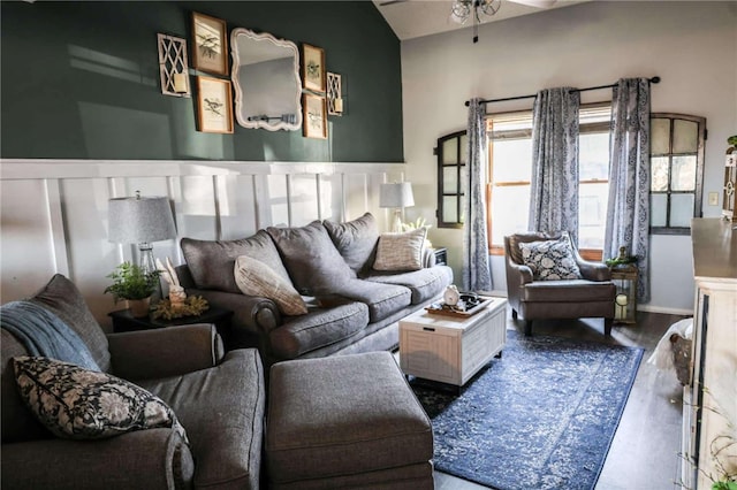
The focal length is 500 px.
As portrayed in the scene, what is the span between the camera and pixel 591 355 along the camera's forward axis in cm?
369

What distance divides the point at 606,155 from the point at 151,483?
489cm

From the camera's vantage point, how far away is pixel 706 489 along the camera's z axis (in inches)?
57.6

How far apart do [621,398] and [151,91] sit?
3590 millimetres

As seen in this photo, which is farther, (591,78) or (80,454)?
(591,78)

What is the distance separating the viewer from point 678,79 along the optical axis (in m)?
4.45

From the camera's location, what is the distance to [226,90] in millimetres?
3865

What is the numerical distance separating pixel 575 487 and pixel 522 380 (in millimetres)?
1122

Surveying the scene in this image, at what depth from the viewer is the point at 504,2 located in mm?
4949

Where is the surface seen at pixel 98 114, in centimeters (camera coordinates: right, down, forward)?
(-166, -80, 305)

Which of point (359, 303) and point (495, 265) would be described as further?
point (495, 265)

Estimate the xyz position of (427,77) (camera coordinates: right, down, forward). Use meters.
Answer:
(0.68, -1.93, 5.72)

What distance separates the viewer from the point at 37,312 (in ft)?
6.22

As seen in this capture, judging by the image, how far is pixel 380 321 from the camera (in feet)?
12.1

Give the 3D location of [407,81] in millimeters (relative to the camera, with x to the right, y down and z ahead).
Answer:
(457, -1943, 5887)

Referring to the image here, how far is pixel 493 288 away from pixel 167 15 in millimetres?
4136

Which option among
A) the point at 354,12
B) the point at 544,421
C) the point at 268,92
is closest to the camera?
the point at 544,421

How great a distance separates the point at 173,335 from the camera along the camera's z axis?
2.43 meters

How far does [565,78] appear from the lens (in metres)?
4.93

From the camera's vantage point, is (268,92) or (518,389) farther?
(268,92)

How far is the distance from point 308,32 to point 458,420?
11.9ft

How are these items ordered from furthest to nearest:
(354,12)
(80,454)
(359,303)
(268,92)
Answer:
(354,12), (268,92), (359,303), (80,454)

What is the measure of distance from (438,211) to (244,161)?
262 cm
